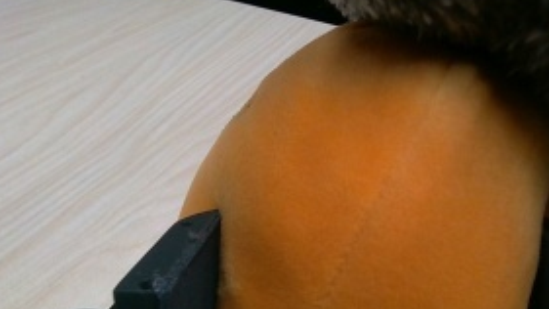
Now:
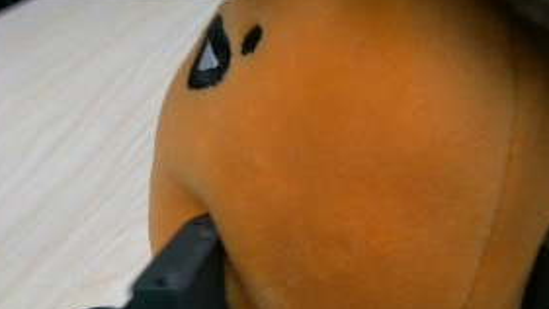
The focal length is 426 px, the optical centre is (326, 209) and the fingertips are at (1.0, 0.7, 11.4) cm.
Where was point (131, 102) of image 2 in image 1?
[158, 88]
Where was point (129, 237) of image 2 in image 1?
[151, 213]
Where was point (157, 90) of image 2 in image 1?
[182, 82]
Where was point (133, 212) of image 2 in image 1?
[156, 190]
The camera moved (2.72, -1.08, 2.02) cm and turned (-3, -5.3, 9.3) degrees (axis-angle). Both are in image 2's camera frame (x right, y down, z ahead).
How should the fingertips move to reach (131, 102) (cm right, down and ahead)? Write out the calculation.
Same point in image 1: (158, 88)
Lens distortion: small
With the camera's turn undone = (158, 88) rotated by (3, 5.3, -9.3) degrees = (181, 93)
Shift in x = 181 − 131 = 50 px
Pixels from centre = 181 − 326 = -145 px
Depth = (focal length × move right − pixels from centre × move ahead) / shift = (426 × 2.72 − (-145) × 2.02) / 50 = (1158.72 − (-292.9)) / 50 = 1451.62 / 50 = 29.0 cm
Right of the camera = (x − centre x) × depth / focal length = (131 − 326) × 29.0 / 426 = -13.3 cm
Down from the camera = (y − centre y) × depth / focal length = (102 − 209) × 29.0 / 426 = -7.3 cm
Offset = (right, down, depth) − fingertips = (-13.3, -7.3, 29.0) − (1.0, 0.7, 11.4) = (-14.3, -8.0, 17.6) cm
Would closing now pinch that exact spot? no
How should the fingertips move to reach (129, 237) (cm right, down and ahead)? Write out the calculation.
Same point in image 1: (151, 213)
Lens distortion: small
With the camera's turn undone = (151, 213) rotated by (3, 5.3, -9.3) degrees = (196, 215)
Shift in x = 196 − 129 = 67 px
Pixels from centre = 196 − 326 = -130 px
Depth = (focal length × move right − pixels from centre × move ahead) / shift = (426 × 2.72 − (-130) × 2.02) / 67 = (1158.72 − (-262.6)) / 67 = 1421.32 / 67 = 21.2 cm
Right of the camera = (x − centre x) × depth / focal length = (129 − 326) × 21.2 / 426 = -9.8 cm
Down from the camera = (y − centre y) × depth / focal length = (237 − 209) × 21.2 / 426 = 1.4 cm
Offset = (right, down, depth) − fingertips = (-9.8, 1.4, 21.2) − (1.0, 0.7, 11.4) = (-10.8, 0.7, 9.8) cm
Would closing now pinch that exact spot? no
